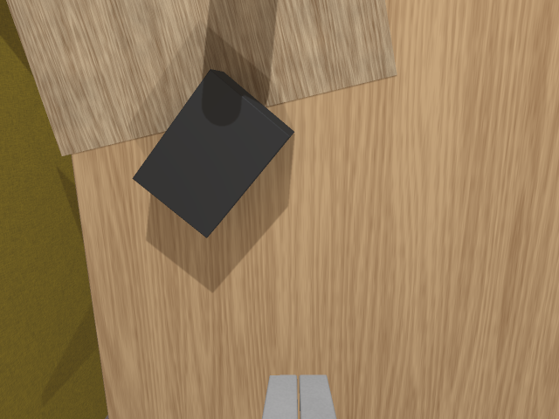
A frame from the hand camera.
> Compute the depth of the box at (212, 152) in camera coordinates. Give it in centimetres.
Approximately 37.8 centimetres.
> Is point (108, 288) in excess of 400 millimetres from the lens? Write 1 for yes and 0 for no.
1
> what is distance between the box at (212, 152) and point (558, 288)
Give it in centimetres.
Approximately 36.4 centimetres.
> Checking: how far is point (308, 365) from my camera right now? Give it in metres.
Approximately 0.480 metres.
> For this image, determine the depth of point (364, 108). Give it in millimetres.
Approximately 400 millimetres.
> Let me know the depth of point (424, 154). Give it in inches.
Approximately 15.9 inches.
